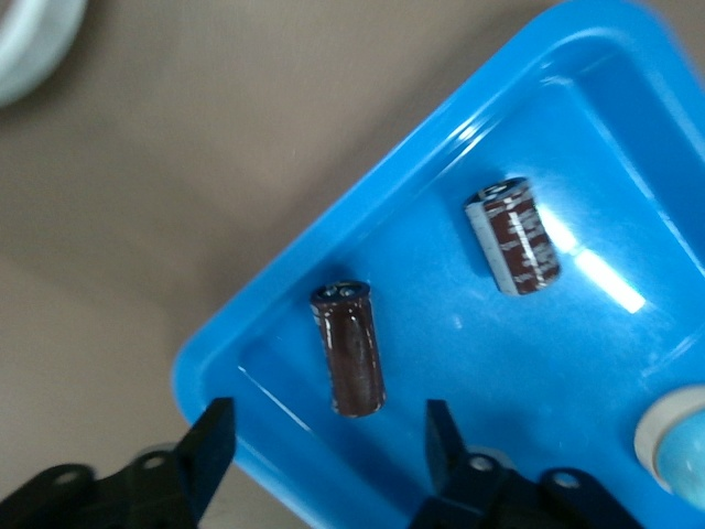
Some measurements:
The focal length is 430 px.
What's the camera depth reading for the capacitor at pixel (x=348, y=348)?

7.8 in

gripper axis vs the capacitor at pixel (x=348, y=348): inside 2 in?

yep

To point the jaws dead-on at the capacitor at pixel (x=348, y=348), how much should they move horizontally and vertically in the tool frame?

right by 0.3 in and up by 0.9 in

